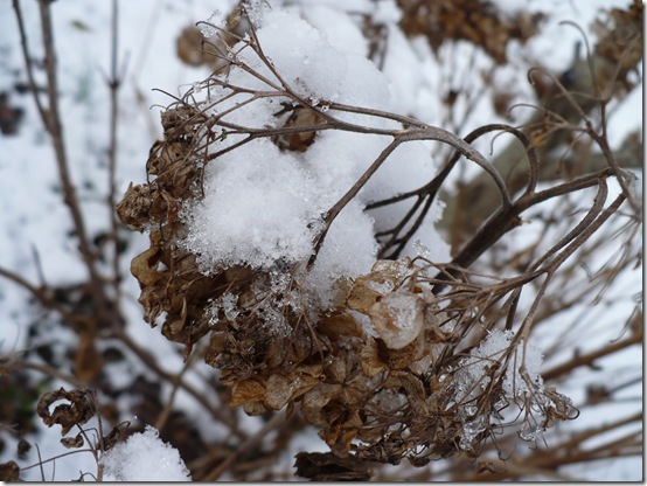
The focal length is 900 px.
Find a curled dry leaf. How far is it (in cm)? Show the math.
Location: (68, 409)
Edge pixels: (37, 412), (95, 403)
Size in pixels = √((95 - 37)² + (412 - 403)²) = 59 px
Actual size ≈ 1.8 cm
Distance = focal length × actual size / size in pixels = 900 × 1.8 / 59 = 27.5 cm
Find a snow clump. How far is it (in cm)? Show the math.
Location: (144, 460)
Edge pixels: (101, 458), (183, 462)
Size in pixels = √((183 - 101)² + (462 - 458)²) = 82 px
Actual size ≈ 2.7 cm
Distance = focal length × actual size / size in pixels = 900 × 2.7 / 82 = 29.6 cm
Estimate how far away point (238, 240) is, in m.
0.251
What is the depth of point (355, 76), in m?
0.297
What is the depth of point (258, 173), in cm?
26.4
